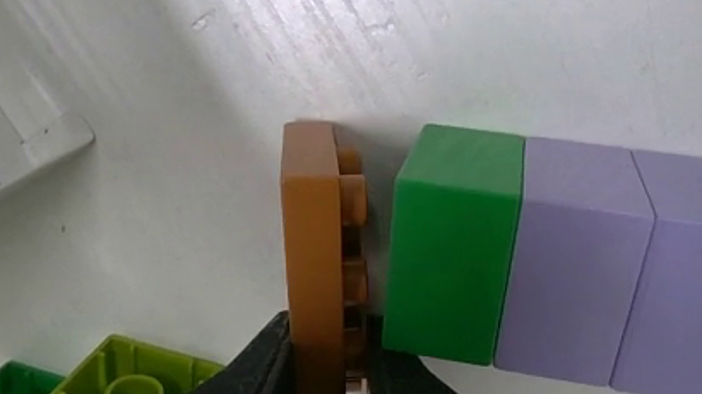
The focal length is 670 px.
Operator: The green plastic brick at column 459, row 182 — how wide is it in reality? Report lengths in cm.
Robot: around 1.9 cm
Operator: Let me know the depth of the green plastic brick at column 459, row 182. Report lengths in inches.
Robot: around 4.0 in
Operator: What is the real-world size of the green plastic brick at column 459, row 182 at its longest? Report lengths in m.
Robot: around 0.041 m
